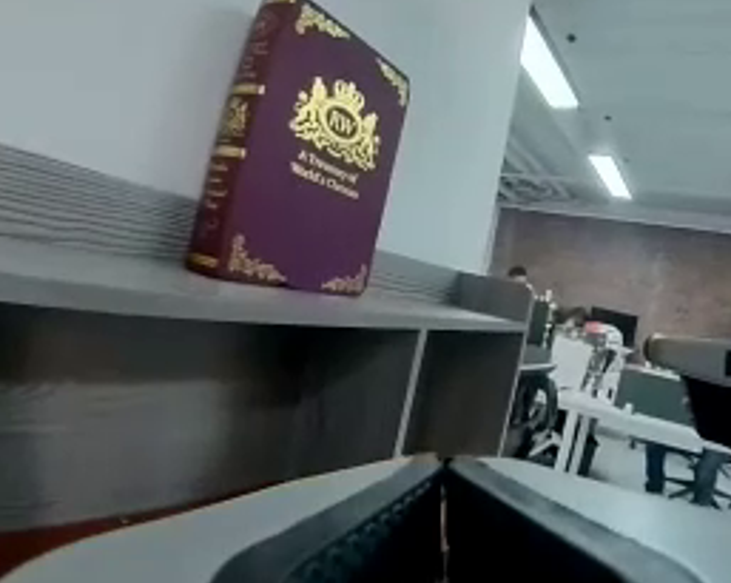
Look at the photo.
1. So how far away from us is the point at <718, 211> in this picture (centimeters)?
347.5 cm
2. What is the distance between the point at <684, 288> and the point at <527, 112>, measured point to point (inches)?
101.2 in
